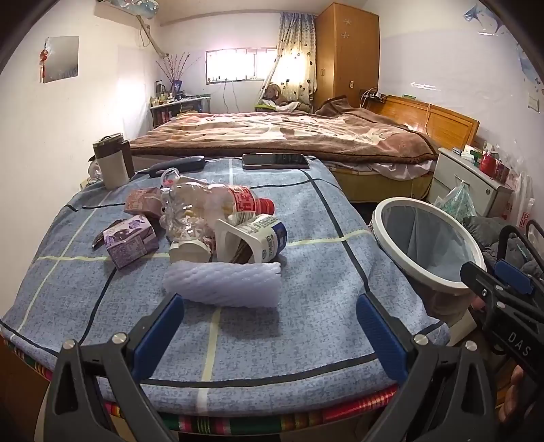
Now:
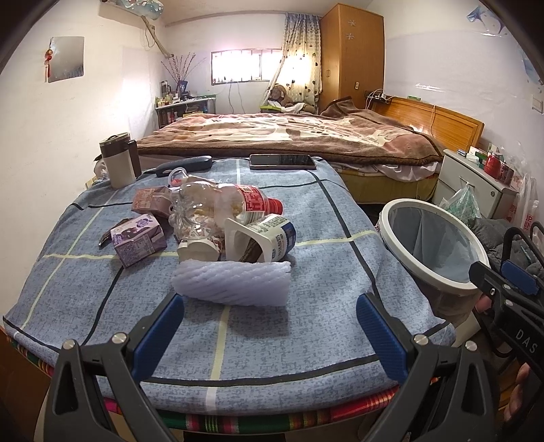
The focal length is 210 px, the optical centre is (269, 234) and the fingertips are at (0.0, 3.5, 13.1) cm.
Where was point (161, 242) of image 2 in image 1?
[153, 243]
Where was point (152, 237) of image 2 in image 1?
[144, 238]
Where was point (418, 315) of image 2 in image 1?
[411, 315]
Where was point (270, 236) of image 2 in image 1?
[260, 236]
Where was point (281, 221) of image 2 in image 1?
[272, 221]
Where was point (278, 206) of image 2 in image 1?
[270, 206]
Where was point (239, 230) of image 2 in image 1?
[229, 230]
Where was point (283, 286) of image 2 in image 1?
[273, 287]
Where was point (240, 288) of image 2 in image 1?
[230, 289]
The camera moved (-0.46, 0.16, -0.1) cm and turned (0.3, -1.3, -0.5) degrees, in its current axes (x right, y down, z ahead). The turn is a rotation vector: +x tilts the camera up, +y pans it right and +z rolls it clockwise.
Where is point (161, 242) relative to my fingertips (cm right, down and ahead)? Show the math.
In image 1: (153, 243)
Lens distortion: too large to triangulate
Estimated depth ≈ 24.9 cm
Right of the camera ≈ -14.1 cm
Down from the camera ≈ 1.0 cm
Offset = (right, down, depth) - fingertips = (-14.1, 1.0, 24.9) - (0.0, 3.5, 13.1) = (-14.1, -2.5, 11.8) cm
Is that point where the fingertips would close? no
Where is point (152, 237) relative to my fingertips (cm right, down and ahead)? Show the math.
In image 1: (144, 238)
Lens distortion: too large to triangulate
Estimated depth ≈ 23.7 cm
Right of the camera ≈ -14.9 cm
Down from the camera ≈ 0.4 cm
Offset = (right, down, depth) - fingertips = (-14.9, 0.4, 23.7) - (0.0, 3.5, 13.1) = (-14.9, -3.1, 10.6) cm
Is that point where the fingertips would close? no
